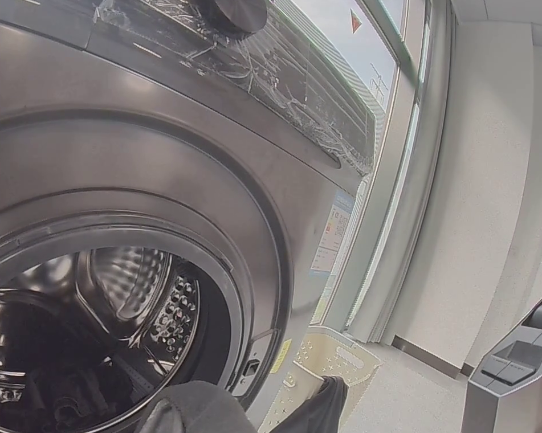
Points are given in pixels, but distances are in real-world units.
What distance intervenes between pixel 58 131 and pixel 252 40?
15.7cm

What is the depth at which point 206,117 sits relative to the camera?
0.20 metres

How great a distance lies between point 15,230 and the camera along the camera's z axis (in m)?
0.13

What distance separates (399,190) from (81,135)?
219.9 cm

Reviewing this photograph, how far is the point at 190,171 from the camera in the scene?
0.22 m

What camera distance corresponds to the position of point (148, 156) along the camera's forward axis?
189 millimetres

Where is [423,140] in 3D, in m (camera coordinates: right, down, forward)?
(1.114, -0.545, 2.103)

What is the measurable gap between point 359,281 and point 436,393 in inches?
34.62

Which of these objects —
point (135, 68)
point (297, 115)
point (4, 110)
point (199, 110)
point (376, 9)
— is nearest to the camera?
point (4, 110)

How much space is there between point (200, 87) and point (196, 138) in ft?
0.12

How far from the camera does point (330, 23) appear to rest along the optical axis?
54.90 inches

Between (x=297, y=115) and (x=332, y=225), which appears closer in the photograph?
(x=297, y=115)

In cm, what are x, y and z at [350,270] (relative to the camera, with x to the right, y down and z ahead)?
(55.1, 35.9, 203.8)

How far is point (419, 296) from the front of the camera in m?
2.18

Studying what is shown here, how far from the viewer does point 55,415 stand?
0.26m

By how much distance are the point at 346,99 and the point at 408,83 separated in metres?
2.14

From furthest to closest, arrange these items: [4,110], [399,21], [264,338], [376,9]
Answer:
[399,21] > [376,9] > [264,338] > [4,110]

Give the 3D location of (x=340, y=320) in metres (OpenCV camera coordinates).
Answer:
(0.515, 0.719, 2.066)

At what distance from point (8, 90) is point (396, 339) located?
262.0 centimetres

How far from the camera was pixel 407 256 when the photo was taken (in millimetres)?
2105

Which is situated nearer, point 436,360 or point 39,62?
point 39,62

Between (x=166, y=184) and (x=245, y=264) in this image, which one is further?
(x=245, y=264)

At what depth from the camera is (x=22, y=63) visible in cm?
10.7
